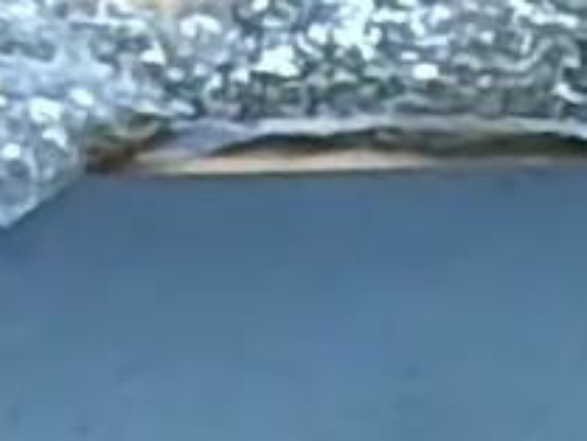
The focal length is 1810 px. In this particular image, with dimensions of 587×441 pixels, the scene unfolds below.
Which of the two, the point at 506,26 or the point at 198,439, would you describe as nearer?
the point at 198,439

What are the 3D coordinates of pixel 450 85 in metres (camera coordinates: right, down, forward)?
(0.040, -0.035, 0.465)

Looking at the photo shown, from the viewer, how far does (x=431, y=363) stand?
41.4 centimetres

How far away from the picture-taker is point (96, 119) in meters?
0.456

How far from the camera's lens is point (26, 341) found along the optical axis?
0.415 meters

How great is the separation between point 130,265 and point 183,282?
13 mm

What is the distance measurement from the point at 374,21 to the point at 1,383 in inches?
5.49

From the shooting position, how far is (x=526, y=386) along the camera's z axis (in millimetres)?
406

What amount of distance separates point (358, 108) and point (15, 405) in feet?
0.402

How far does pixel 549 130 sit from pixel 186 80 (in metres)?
0.093

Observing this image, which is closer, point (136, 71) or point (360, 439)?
point (360, 439)

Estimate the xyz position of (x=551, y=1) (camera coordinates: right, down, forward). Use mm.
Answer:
(67, -57, 470)

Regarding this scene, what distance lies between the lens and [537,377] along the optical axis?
1.337ft

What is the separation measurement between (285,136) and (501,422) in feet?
0.345

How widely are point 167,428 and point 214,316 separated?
3.5 cm

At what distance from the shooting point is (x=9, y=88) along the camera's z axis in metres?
0.454

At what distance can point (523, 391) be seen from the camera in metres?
0.405

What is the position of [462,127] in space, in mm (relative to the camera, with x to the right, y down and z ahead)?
(43, -24, 463)

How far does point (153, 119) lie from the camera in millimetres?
462

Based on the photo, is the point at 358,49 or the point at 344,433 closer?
the point at 344,433

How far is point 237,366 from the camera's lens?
1.360ft
